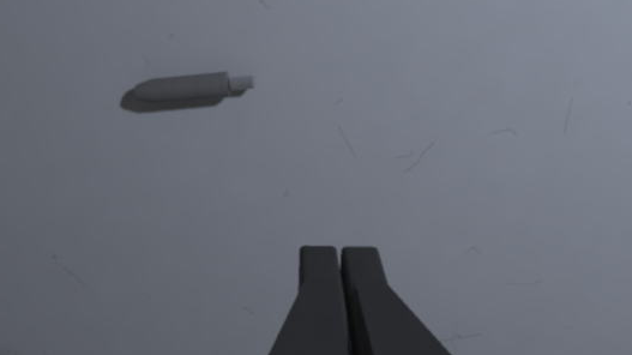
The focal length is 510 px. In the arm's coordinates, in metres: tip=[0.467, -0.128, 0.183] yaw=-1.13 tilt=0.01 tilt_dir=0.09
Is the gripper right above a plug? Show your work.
Plug: at (191, 88)
Spot straight below the gripper: (311, 99)
Offset right in the image ≈ -0.050 m
Offset up in the image ≈ 0.007 m
Image right, in the arm's axes = (cos(yaw), sin(yaw)) = (cos(-1.13), sin(-1.13)) = (0.427, -0.904)
Image up, in the arm's axes = (-sin(yaw), cos(yaw)) = (0.904, 0.427)
Move = offset right * image right + offset up * image up = -0.050 * (0.427, -0.904) + 0.007 * (0.904, 0.427) = (-0.015, 0.048) m
New position = tip + move = (0.467, -0.128) + (-0.015, 0.048) = (0.452, -0.080) m
Length of the move = sqrt((-0.015)^2 + 0.048^2) = 0.050 m
Lined up (within 0.02 m)? 0.050 >= 0.02, so no
